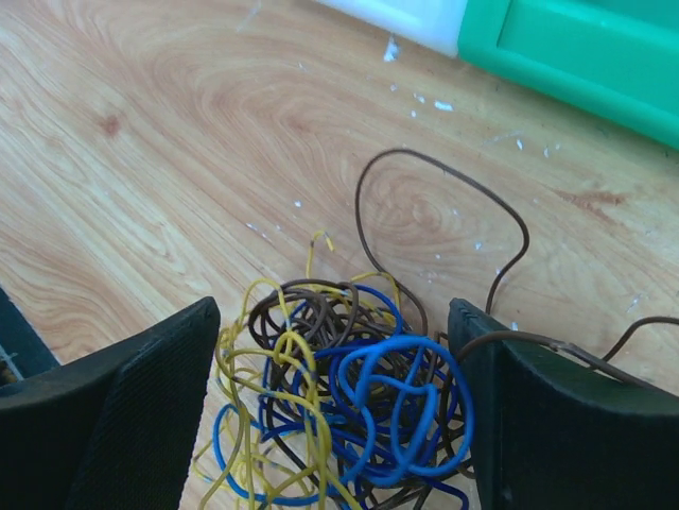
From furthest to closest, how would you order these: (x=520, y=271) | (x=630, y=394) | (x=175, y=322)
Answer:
(x=520, y=271)
(x=175, y=322)
(x=630, y=394)

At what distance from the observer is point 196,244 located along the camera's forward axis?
0.23 metres

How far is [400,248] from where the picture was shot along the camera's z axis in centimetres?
19.0

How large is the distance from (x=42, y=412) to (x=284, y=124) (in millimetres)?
186

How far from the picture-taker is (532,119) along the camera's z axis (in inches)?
7.24

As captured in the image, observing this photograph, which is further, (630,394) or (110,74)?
(110,74)

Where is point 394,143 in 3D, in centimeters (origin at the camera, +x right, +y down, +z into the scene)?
(2.5, -5.0, 20.4)

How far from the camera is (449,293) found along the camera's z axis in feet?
0.58

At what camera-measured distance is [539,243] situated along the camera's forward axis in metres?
0.17

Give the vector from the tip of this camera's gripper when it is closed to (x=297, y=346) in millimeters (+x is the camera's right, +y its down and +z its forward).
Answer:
(-13, 13, 7)

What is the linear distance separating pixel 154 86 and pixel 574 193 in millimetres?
236

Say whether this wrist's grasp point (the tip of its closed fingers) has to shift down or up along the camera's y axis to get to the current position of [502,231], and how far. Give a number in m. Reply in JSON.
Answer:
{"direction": "up", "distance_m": 0.028}

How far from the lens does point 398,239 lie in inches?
7.54

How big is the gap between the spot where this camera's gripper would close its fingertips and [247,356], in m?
0.07

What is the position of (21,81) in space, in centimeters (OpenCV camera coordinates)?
(-22.2, -12.1, 32.2)

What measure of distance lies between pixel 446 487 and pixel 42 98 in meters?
0.34

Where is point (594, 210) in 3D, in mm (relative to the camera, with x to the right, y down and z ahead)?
(95, -16, 166)

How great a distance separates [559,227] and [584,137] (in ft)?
0.12

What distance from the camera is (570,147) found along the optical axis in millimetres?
175

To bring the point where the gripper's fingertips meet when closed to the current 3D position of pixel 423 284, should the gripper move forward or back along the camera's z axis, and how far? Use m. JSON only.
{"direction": "forward", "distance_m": 0.034}

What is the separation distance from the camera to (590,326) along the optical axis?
15.8 centimetres

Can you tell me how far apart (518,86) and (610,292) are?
0.303 ft

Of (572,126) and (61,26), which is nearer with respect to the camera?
(572,126)

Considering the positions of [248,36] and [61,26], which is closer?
[248,36]

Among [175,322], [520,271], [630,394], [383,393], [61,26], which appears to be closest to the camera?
[630,394]

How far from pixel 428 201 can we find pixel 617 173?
72 millimetres

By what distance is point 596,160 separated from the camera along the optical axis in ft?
0.56
